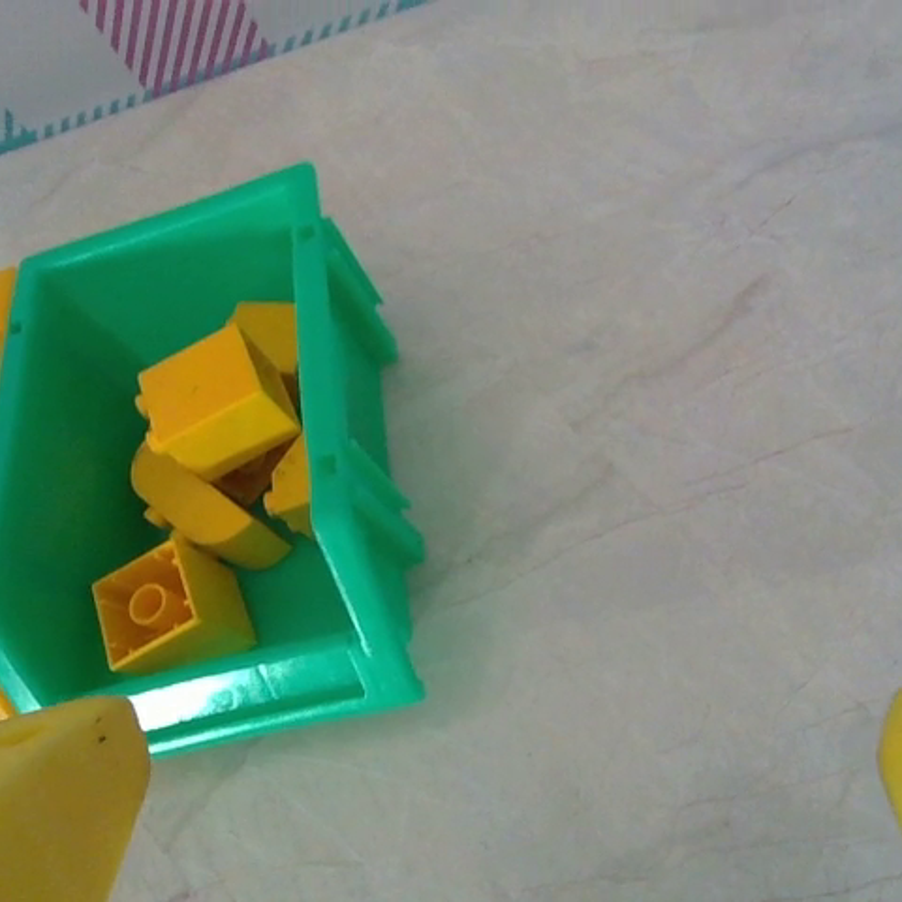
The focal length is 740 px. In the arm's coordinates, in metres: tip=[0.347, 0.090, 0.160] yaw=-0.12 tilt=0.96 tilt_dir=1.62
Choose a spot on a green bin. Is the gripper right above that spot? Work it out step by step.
Green bin: pixel (348, 472)
Where the gripper would land: (627, 794)
Offset right in the picture ≈ -0.063 m
Offset up in the picture ≈ 0.079 m
Picture right, in the arm's axes = (cos(yaw), sin(yaw)) = (cos(-0.12), sin(-0.12)) = (0.993, -0.120)
Picture up, in the arm's axes = (-sin(yaw), cos(yaw)) = (0.120, 0.993)
Move = offset right · picture right + offset up · picture up = -0.063 · (0.993, -0.120) + 0.079 · (0.120, 0.993) = (-0.053, 0.086) m
New position = tip + move = (0.347, 0.090) + (-0.053, 0.086) = (0.294, 0.176) m
Length of the move = √((-0.053)² + 0.086²) = 0.101 m
Lined up (within 0.02 m)? 0.101 ≥ 0.02, so no
